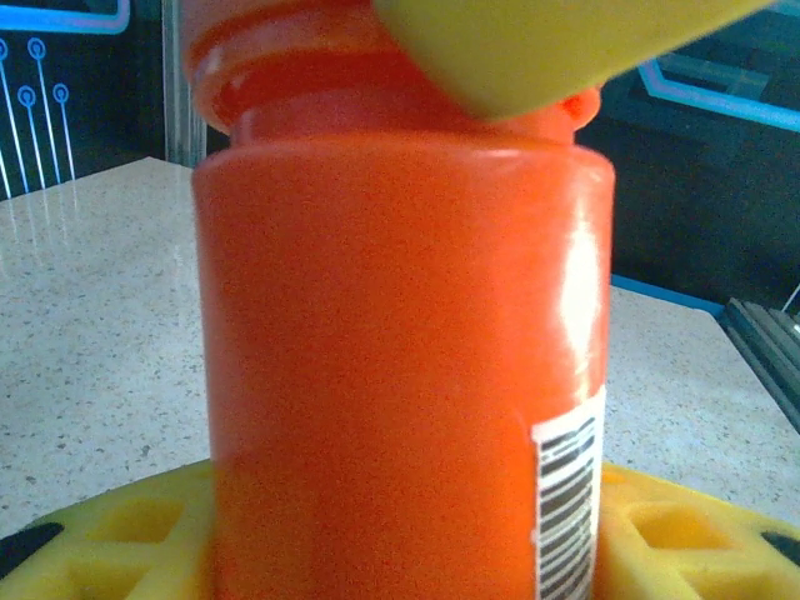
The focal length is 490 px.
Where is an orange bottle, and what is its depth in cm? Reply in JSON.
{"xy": [404, 253], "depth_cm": 4.7}
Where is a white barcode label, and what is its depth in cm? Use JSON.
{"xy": [568, 443], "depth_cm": 5.5}
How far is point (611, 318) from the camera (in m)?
0.485
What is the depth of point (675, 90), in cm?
51.3
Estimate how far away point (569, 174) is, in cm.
5.1
